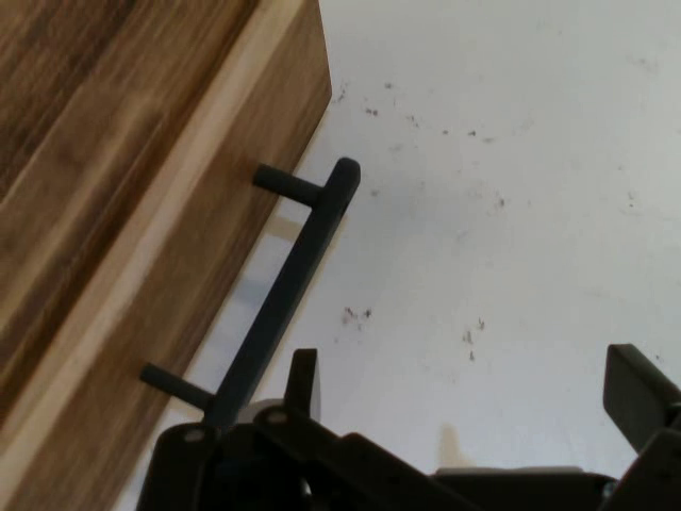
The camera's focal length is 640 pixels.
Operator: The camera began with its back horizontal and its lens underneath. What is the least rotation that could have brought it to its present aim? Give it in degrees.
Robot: 23
